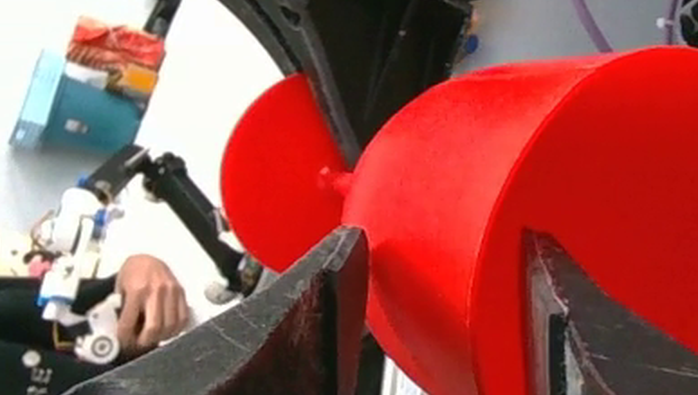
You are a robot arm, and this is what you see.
Query: please estimate depth for the point at (238, 13)
Result: Seen from the camera, the point at (238, 13) lies at a depth of 27.9 centimeters.
Query: I'd like the distance from the camera to the point at (253, 161).
Result: In camera coordinates, the point at (253, 161) has a depth of 27.0 centimeters.
Query: Find out if the point at (551, 109) is farther than 20 centimeters from the camera
Result: No.
Query: I'm trying to tell which is farther from the camera, the point at (161, 240) or the point at (291, 343).
Result: Of the point at (161, 240) and the point at (291, 343), the one farther from the camera is the point at (161, 240).
Query: What's nearer the camera in this picture, the point at (363, 275) or the point at (242, 390)?
Result: The nearer to the camera, of the point at (363, 275) and the point at (242, 390), is the point at (242, 390).
